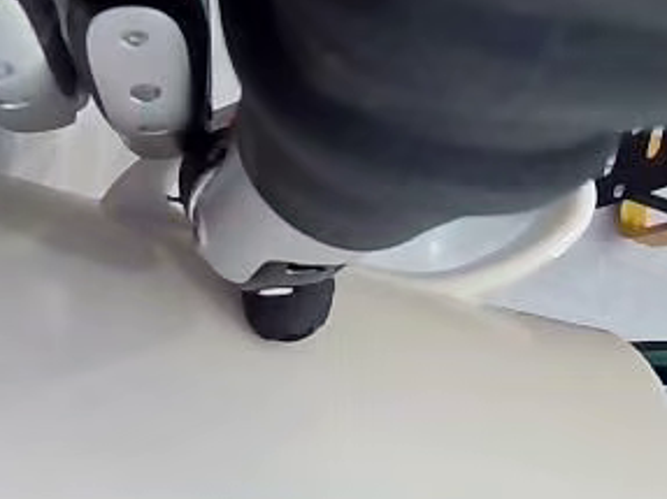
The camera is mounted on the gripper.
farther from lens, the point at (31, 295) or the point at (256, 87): the point at (31, 295)
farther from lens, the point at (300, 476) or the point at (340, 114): the point at (300, 476)
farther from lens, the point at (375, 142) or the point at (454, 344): the point at (454, 344)
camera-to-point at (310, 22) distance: 0.06 m
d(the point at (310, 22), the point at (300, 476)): 0.08 m
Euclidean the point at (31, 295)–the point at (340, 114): 0.07 m
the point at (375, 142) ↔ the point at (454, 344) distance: 0.07 m
